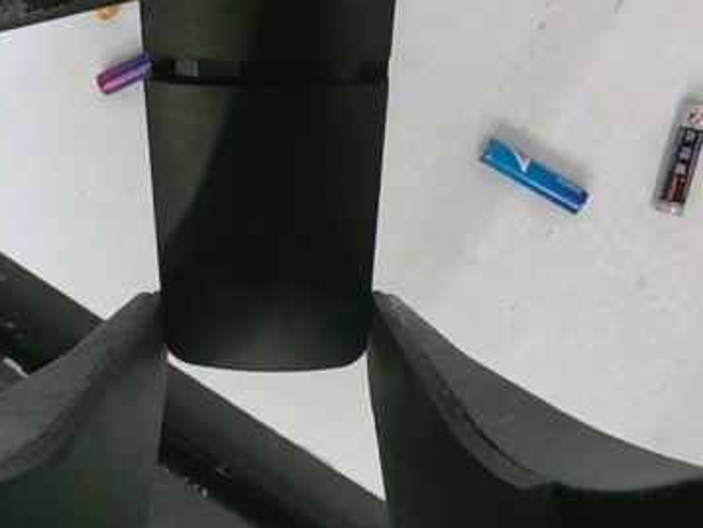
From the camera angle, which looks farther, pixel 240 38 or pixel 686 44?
pixel 686 44

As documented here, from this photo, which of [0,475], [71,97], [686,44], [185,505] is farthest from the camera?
[185,505]

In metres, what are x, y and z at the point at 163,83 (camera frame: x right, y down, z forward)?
(-0.030, -0.028, 0.117)

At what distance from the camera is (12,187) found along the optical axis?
0.332 metres

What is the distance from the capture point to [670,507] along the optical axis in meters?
0.046

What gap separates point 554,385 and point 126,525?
0.795ft

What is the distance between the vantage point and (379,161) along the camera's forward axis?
0.426ft

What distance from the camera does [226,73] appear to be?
0.378ft

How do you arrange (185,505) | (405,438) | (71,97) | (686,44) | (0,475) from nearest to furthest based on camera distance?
(0,475) < (405,438) < (686,44) < (71,97) < (185,505)

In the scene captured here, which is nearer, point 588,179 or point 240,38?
point 240,38

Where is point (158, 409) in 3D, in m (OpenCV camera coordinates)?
(-0.035, 0.026, 0.139)

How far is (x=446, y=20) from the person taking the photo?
1.002ft

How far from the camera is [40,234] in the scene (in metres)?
0.334

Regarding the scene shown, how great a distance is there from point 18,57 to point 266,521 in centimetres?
23.4

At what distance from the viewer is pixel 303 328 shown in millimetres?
138

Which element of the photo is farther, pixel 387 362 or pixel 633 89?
pixel 633 89

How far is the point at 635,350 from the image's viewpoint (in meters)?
0.319

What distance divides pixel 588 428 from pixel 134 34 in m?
0.282

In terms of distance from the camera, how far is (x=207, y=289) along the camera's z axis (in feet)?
0.438

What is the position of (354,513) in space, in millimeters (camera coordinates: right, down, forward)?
(0, 109, 344)

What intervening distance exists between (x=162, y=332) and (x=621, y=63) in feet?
0.762

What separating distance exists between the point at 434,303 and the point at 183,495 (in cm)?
14.3

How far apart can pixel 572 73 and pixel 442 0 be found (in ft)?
0.190
